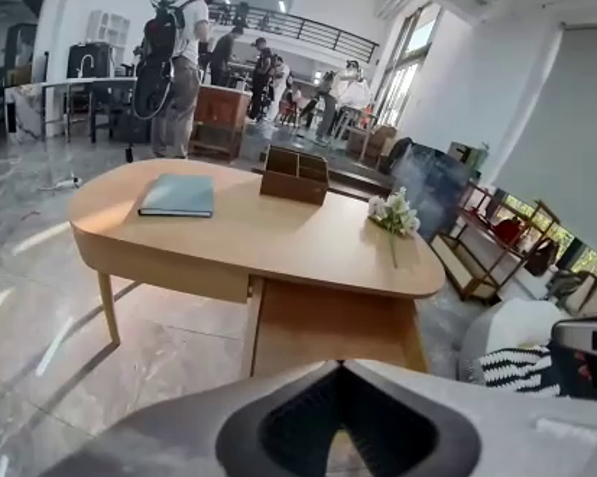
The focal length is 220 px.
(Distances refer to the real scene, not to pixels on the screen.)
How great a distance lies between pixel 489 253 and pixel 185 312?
1898 mm

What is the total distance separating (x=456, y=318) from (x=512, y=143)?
1589 mm

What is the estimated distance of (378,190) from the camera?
2.35 metres

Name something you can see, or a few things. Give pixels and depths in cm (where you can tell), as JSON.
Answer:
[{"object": "teal book", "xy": [178, 195], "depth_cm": 47.5}, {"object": "small wooden box", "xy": [295, 175]}]

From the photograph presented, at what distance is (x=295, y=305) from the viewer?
0.44 m

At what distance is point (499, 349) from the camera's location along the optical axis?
56.4 centimetres

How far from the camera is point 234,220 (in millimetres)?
464

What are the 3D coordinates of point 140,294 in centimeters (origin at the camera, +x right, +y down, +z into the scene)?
(-59.5, 19.8, 73.3)

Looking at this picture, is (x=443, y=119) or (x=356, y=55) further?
(x=356, y=55)

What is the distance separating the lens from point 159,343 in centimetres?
60.4

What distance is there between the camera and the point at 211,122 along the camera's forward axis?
2.08 meters

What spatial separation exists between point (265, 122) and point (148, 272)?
430.9 centimetres

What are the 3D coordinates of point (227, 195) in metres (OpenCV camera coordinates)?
(-0.183, -0.110, 0.557)

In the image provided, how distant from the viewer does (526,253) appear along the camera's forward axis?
3.034 feet

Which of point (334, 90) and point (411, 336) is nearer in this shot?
point (411, 336)

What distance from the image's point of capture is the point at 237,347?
66.1 cm

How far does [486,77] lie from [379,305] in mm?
2603

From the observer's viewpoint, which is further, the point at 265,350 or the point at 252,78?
the point at 252,78
